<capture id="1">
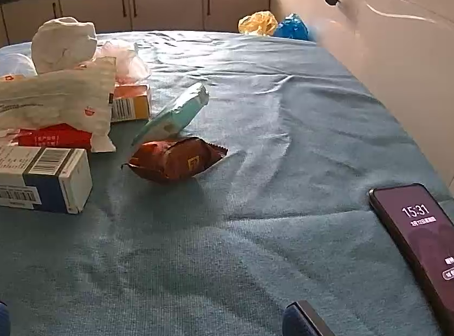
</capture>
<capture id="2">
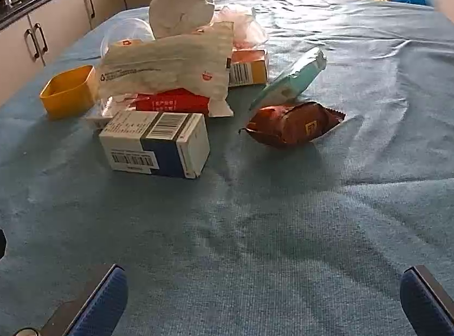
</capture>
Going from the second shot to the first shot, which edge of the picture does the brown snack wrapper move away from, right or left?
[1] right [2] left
1

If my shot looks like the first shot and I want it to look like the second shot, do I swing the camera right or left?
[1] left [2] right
1

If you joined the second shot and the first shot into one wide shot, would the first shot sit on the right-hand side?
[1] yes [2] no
1

